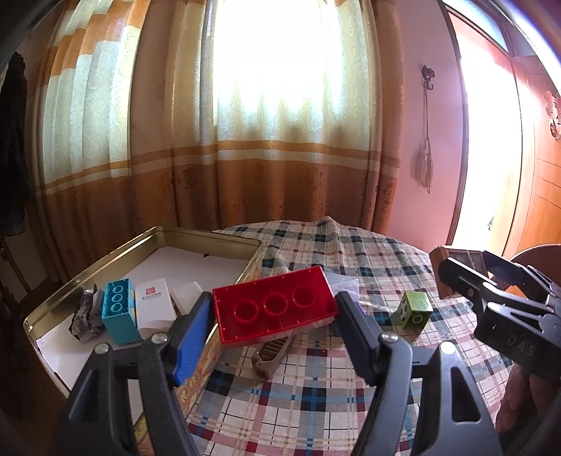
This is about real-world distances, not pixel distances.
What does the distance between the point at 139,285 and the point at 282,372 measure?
18.2cm

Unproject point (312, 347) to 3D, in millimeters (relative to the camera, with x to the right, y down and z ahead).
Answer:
(38, 108, 195)

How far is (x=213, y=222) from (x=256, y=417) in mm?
678

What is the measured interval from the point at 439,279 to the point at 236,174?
65.9cm

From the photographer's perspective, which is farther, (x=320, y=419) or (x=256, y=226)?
(x=256, y=226)

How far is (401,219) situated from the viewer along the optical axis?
81.5 centimetres

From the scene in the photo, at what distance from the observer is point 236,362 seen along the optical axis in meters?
0.177

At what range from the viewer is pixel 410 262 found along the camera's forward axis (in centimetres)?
32.4

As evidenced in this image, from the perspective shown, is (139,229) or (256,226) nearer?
(256,226)

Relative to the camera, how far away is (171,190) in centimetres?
69.5

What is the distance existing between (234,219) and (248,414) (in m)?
0.658

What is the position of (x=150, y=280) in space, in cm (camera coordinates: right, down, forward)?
(-17.3, 5.6, 26.1)

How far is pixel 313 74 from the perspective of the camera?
531mm

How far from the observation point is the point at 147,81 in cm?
47.0

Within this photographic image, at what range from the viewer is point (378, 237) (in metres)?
0.418

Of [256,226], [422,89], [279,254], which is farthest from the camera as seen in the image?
[422,89]

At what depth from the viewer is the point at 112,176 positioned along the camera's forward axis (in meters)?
0.661

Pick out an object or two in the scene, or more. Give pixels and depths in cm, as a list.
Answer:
- red block (274, 309): 10.6 cm
- gold tin (207, 233): 31.9 cm
